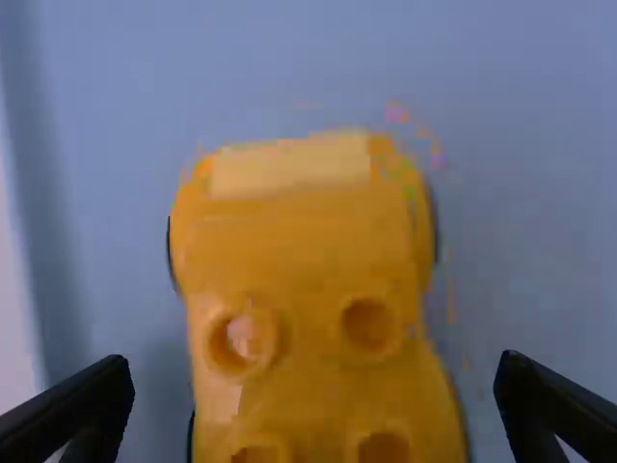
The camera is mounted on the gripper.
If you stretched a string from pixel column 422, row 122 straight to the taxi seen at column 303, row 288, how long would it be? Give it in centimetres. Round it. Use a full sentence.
Between pixel column 422, row 122 and the taxi seen at column 303, row 288, the distance is 8 cm.
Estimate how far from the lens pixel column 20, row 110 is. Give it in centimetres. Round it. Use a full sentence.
The range from the camera to pixel column 20, row 110 is 12 cm.
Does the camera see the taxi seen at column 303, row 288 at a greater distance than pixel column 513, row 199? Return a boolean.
false
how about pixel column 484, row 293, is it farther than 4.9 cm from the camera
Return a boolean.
true
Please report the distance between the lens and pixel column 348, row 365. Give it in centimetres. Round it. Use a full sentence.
Looking through the camera, pixel column 348, row 365 is about 6 cm away.
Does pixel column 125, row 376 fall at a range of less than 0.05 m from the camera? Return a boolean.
false
